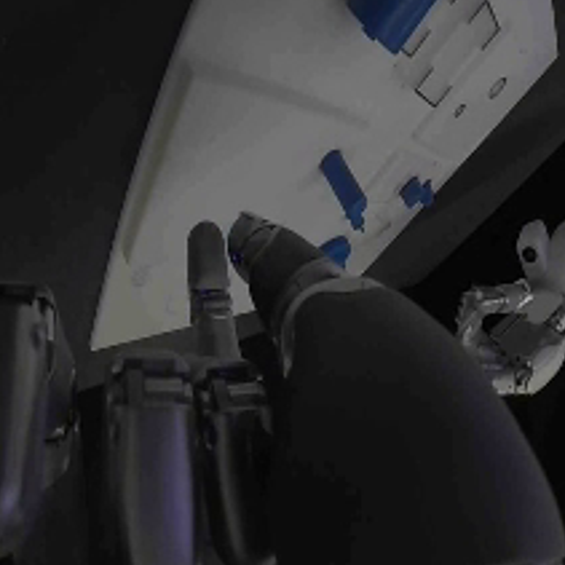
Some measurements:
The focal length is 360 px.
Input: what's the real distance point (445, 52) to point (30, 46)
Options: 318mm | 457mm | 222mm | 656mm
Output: 222mm
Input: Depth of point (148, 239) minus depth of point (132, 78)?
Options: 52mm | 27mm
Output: 52mm
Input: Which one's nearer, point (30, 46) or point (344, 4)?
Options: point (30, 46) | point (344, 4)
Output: point (30, 46)
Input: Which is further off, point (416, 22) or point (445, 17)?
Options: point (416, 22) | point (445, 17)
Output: point (445, 17)
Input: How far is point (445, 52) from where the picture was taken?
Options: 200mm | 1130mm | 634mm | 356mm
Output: 200mm
